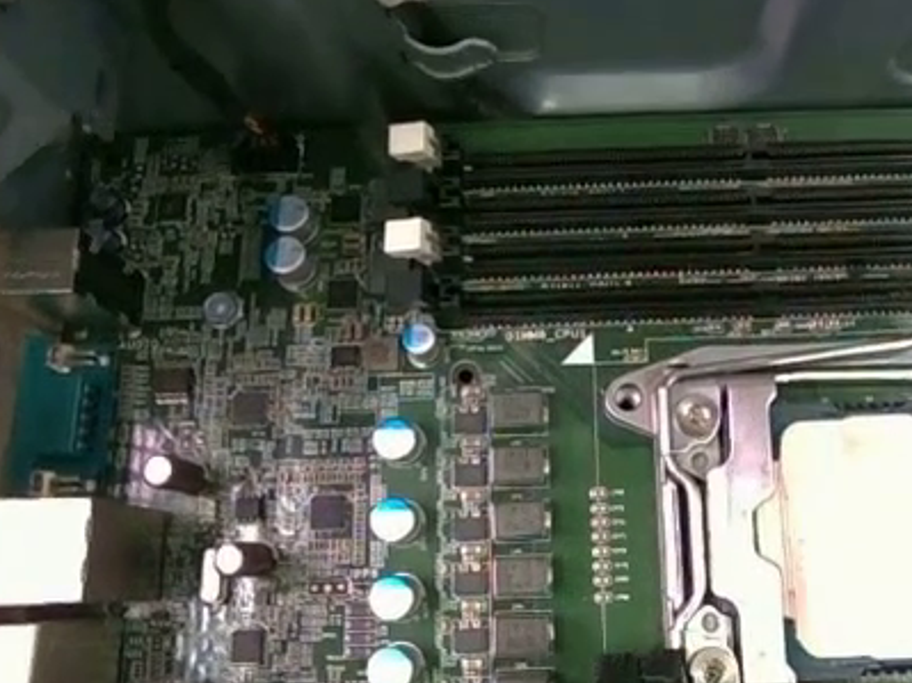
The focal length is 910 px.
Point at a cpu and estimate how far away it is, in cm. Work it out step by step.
Position in the image: (883, 517)
Endpoints: (898, 414), (898, 659)
Apparent size = 659 - 414 = 245 px
Real size ≈ 4.4 cm
Distance = focal length × real size / apparent size = 910 × 4.4 / 245 = 16.3 cm
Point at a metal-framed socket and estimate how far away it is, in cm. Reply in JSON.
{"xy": [696, 469], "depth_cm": 17.4}
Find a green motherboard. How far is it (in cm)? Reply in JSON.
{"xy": [545, 469], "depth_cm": 17.4}
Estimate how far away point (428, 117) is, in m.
0.197
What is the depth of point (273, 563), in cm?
17.2
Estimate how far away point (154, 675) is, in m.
0.168
